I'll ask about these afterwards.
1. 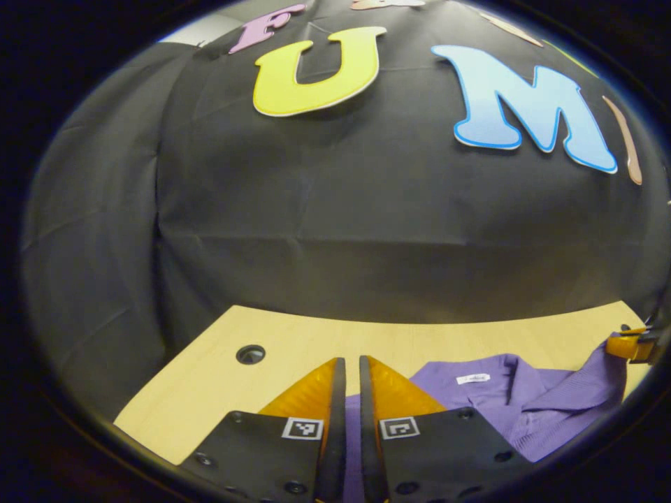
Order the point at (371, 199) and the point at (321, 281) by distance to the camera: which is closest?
the point at (371, 199)

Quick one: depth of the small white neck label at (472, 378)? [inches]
8.6 in

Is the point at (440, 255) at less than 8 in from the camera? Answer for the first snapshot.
no

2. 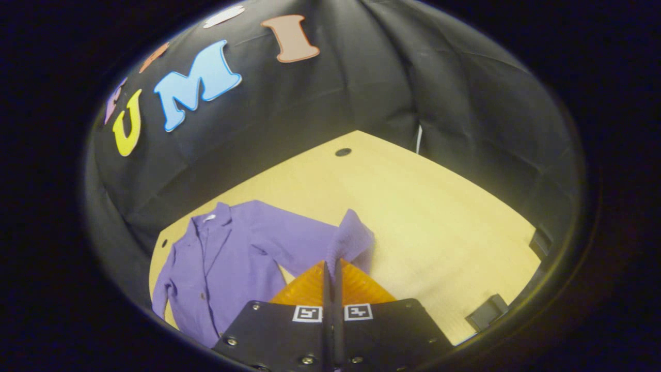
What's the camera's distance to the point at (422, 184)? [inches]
12.6 in

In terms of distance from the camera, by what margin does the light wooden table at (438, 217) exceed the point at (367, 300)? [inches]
6.8 in

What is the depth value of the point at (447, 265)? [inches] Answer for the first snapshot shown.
12.4 in

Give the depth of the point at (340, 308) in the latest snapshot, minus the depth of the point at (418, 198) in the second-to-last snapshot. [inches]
-8.6 in

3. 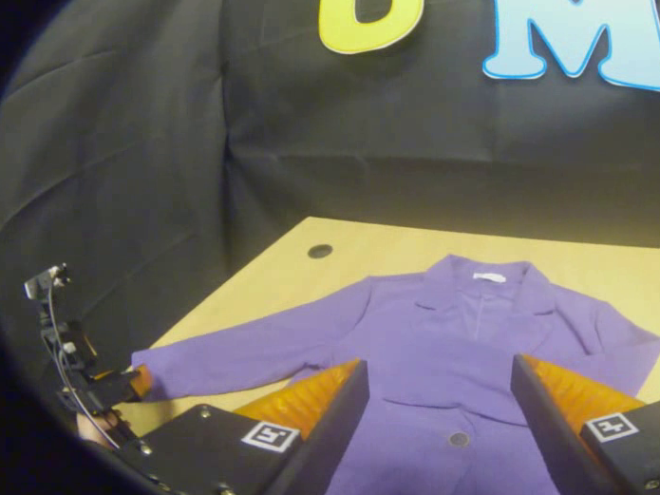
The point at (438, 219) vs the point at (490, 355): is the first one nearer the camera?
no

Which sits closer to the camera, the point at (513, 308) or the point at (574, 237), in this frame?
the point at (513, 308)

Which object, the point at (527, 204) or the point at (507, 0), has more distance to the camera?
the point at (527, 204)

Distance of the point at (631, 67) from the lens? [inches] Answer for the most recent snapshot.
8.5 in

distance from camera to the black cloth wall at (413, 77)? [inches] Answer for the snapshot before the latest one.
16.6 in

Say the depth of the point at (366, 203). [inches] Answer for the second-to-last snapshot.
12.9 in

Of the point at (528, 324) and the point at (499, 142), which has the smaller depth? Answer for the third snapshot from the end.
the point at (499, 142)

